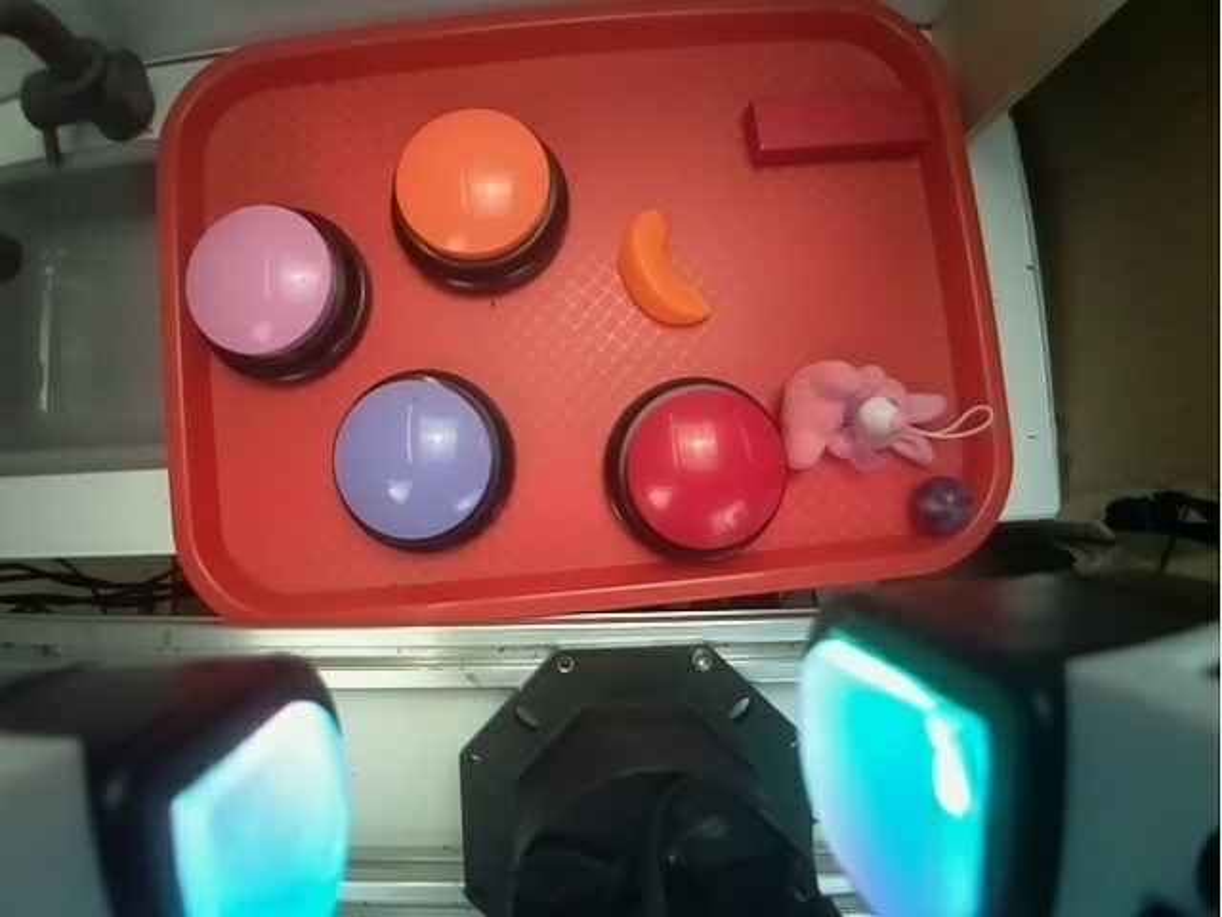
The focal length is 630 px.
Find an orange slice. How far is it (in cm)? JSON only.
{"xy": [665, 272], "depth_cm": 30.6}
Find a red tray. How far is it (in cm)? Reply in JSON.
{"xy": [573, 574], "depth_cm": 30.7}
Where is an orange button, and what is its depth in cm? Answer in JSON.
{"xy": [474, 184], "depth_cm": 28.2}
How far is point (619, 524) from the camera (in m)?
0.309
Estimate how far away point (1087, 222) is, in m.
0.292
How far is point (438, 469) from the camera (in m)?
0.282
